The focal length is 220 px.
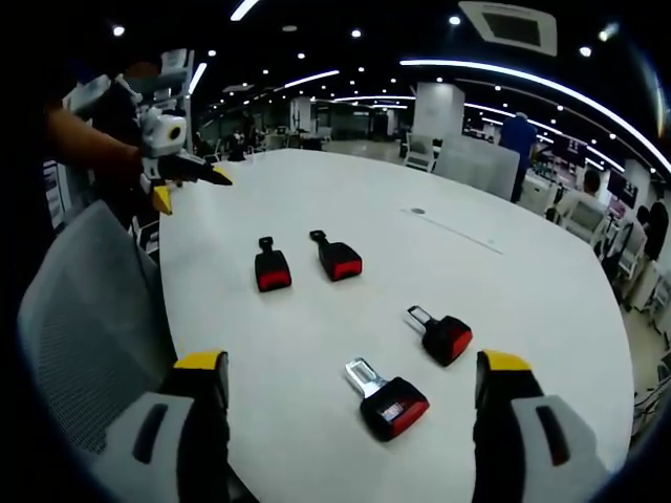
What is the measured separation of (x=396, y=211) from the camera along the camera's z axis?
558 mm

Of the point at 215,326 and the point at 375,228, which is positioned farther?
the point at 375,228

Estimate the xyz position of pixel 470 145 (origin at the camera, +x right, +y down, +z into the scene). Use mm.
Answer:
(666, -591, 918)

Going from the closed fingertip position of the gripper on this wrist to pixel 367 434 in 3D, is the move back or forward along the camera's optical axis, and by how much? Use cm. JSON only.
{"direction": "forward", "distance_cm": 2.1}

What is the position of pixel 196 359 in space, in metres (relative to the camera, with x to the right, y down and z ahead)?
(-0.073, 0.051, 0.084)

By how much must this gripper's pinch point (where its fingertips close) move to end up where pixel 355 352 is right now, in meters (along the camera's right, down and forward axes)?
(0.010, 0.040, 0.097)

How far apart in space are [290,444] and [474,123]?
718.6 centimetres

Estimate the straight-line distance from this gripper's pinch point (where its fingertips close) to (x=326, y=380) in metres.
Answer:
0.092

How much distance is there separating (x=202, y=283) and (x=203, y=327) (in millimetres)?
93

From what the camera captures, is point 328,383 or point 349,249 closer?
point 328,383

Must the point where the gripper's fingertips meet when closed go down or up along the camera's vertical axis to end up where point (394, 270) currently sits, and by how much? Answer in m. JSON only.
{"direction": "up", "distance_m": 0.041}

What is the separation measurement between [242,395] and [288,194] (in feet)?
1.927

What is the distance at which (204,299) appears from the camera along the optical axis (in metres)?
0.271

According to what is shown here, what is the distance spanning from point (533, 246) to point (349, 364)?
59.1cm

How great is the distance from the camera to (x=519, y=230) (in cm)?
53.7

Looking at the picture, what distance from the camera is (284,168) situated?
3.323 ft

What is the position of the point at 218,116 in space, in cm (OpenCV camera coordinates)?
(-377.6, -426.9, 493.3)

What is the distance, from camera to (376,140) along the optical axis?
222.26 inches

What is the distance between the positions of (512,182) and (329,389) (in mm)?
1137

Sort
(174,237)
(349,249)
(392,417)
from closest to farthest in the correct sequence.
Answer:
(392,417), (349,249), (174,237)

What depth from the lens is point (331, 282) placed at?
0.318 m

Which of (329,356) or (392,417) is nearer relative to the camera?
(392,417)

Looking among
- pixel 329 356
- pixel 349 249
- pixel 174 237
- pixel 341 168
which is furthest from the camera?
pixel 341 168

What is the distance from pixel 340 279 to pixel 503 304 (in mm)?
264

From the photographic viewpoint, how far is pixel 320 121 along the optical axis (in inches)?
223.79

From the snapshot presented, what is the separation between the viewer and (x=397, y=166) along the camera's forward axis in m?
1.150

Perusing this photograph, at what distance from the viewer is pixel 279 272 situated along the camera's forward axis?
0.953 feet
